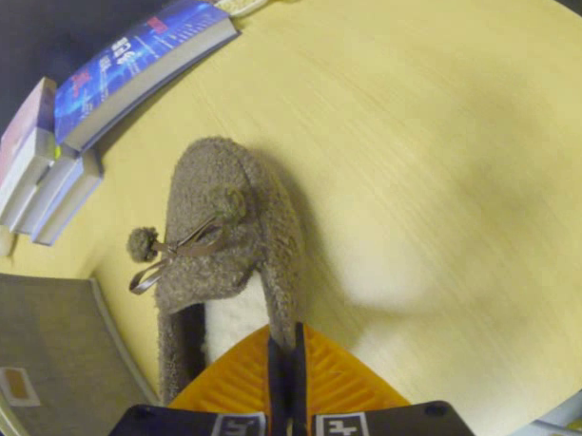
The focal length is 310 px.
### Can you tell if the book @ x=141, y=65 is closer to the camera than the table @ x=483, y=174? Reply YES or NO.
NO.

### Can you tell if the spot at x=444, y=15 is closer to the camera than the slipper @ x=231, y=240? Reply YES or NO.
NO.

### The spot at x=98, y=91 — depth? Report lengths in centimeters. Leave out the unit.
29.4

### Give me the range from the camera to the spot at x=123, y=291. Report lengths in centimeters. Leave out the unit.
27.7

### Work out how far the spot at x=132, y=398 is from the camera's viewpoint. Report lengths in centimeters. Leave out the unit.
22.1

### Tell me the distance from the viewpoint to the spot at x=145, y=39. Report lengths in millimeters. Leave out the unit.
313

